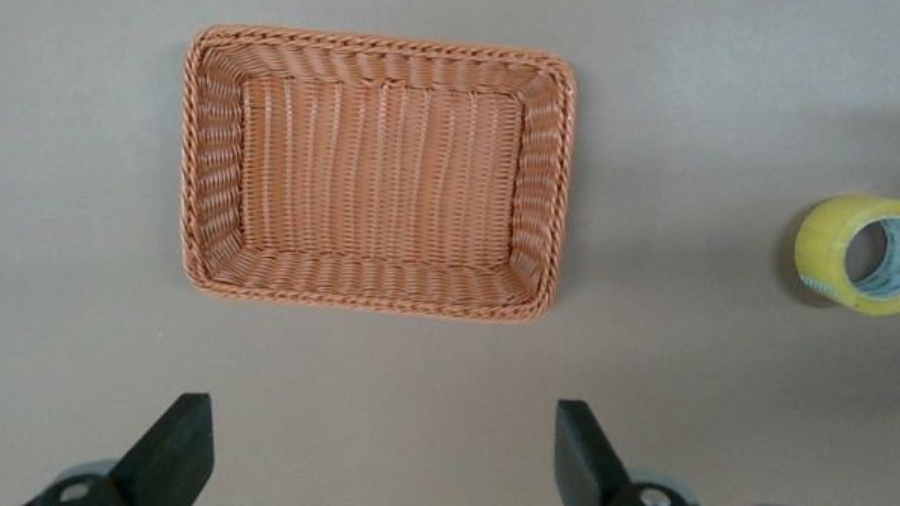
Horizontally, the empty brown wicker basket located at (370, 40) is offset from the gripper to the left.
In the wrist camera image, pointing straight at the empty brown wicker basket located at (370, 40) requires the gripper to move up.
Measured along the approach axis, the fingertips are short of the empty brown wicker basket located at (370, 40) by 36 cm.
